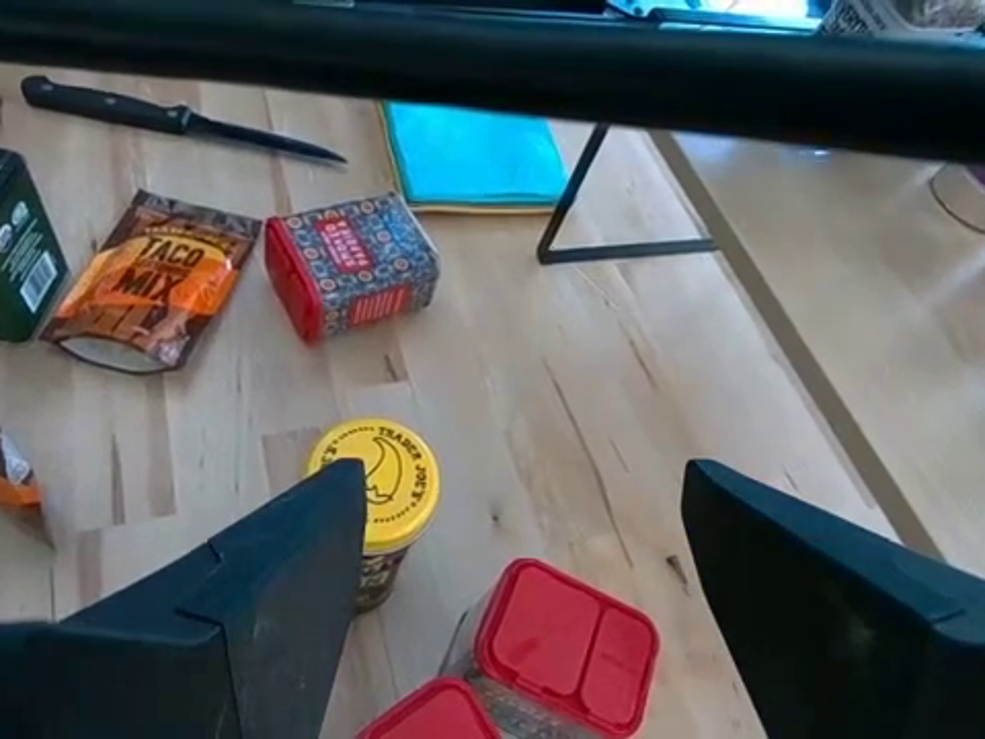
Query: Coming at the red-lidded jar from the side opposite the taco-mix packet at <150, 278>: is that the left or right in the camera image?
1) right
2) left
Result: 1) right
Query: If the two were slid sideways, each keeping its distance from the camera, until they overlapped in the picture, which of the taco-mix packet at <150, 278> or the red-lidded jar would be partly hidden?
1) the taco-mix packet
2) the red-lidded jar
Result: 1) the taco-mix packet
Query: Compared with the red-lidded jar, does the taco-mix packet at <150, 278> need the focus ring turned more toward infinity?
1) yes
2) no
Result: 1) yes
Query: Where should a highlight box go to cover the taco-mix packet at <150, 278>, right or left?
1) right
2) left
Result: 2) left
